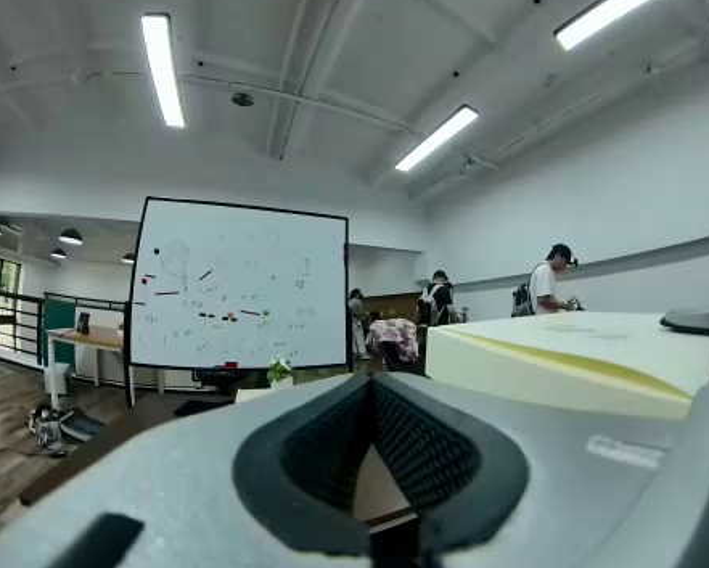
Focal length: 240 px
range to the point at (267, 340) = 50in
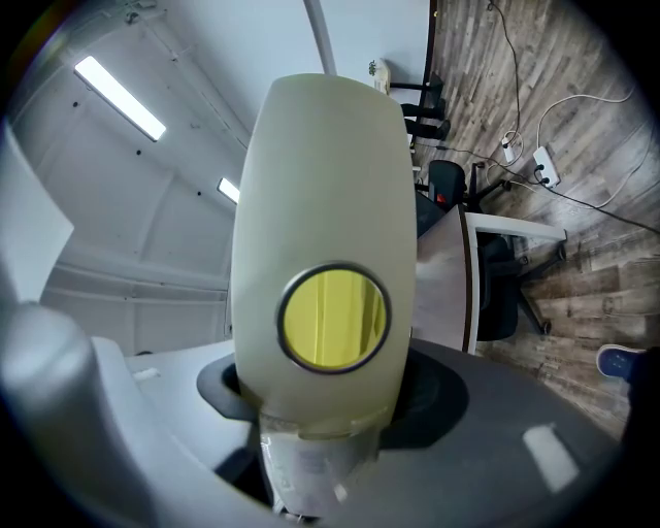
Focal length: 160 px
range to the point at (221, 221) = 97in
